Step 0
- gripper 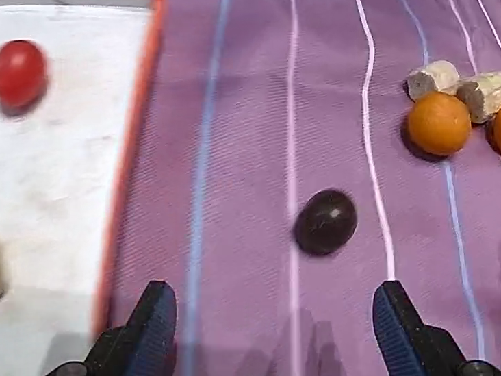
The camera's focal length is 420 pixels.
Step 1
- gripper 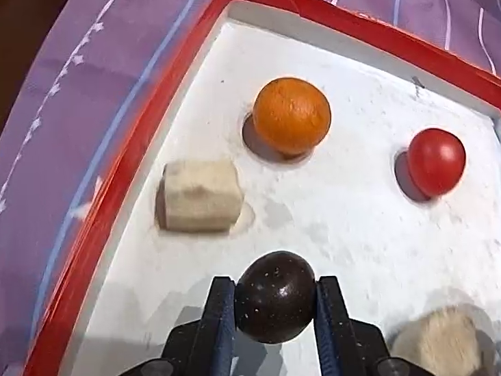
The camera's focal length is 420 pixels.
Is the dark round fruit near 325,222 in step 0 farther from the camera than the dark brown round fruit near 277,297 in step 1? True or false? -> True
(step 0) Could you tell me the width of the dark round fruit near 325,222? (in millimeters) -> About 31 millimeters
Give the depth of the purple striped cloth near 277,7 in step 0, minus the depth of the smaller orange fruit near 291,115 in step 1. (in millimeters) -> 61 millimeters
